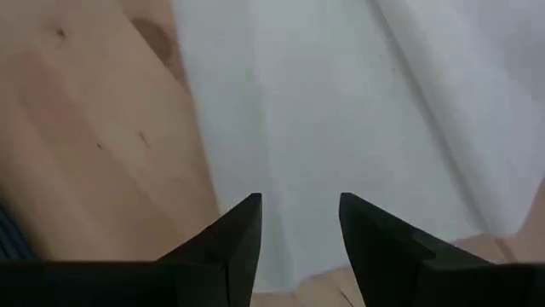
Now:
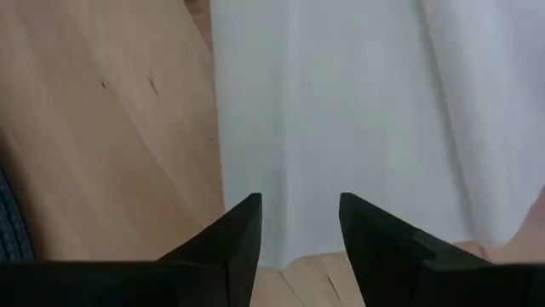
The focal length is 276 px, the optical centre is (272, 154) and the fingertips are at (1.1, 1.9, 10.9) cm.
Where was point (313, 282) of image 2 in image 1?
[327, 298]
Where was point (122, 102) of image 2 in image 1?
[118, 159]
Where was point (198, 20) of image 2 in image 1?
[174, 69]
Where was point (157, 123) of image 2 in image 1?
[152, 171]
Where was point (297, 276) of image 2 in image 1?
[309, 295]
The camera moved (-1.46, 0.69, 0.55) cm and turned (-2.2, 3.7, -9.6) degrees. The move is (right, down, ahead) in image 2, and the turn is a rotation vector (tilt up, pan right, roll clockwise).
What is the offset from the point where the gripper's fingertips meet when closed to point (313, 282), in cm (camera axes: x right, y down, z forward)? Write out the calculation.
Same point in image 1: (327, 298)
Lens distortion: small
With the camera's turn undone = (327, 298) rotated by (2.2, -3.7, 9.6) degrees = (285, 289)
Disparity in x = 285 - 313 = -28 px
Pixels from centre = 285 - 272 = 13 px
Depth = (focal length · move right - pixels from centre · move ahead) / disparity = (276 · (-1.46) - 13 · 0.55) / (-28) = (-402.96 - 7.15) / (-28) = -410.11 / (-28) = 14.6 cm
Right of the camera = (x - centre x) · depth / focal length = (313 - 272) · 14.6 / 276 = 2.2 cm
Down from the camera = (y - centre y) · depth / focal length = (282 - 154) · 14.6 / 276 = 6.8 cm
From the fingertips = (right, down, depth) - fingertips = (2.2, 6.8, 14.6) - (1.1, 1.9, 10.9) = (1.1, 4.9, 3.7) cm
Would closing now pinch that exact spot? no
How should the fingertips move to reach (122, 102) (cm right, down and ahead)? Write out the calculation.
Same point in image 1: (118, 159)
Lens distortion: small
With the camera's turn undone = (118, 159) rotated by (2.2, -3.7, 9.6) degrees = (96, 120)
Disparity in x = 96 - 122 = -26 px
Pixels from centre = 96 - 272 = -176 px
Depth = (focal length · move right - pixels from centre · move ahead) / disparity = (276 · (-1.46) - (-176) · 0.55) / (-26) = (-402.96 - (-96.8)) / (-26) = -306.16 / (-26) = 11.8 cm
Right of the camera = (x - centre x) · depth / focal length = (122 - 272) · 11.8 / 276 = -6.4 cm
Down from the camera = (y - centre y) · depth / focal length = (102 - 154) · 11.8 / 276 = -2.2 cm
From the fingertips = (right, down, depth) - fingertips = (-6.4, -2.2, 11.8) - (1.1, 1.9, 10.9) = (-7.5, -4.1, 0.9) cm
Would closing now pinch that exact spot? no
